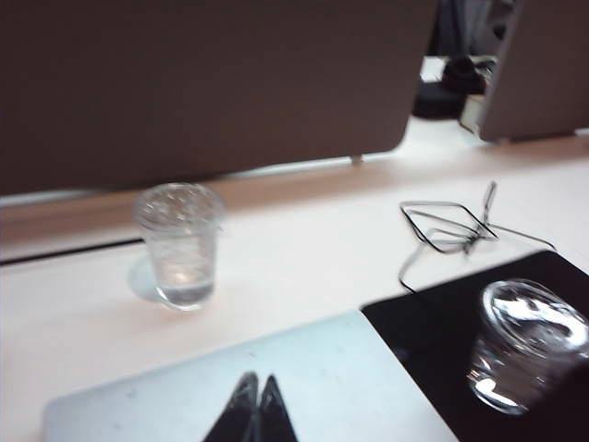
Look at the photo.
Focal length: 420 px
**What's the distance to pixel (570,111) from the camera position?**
The depth is 1006 mm.

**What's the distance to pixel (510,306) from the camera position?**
The depth is 384 mm.

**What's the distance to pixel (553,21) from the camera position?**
The depth is 816 mm.

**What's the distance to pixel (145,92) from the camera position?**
The depth is 594 mm.

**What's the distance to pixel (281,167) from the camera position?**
The depth is 809 mm.

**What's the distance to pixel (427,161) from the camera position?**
The depth is 892 mm.

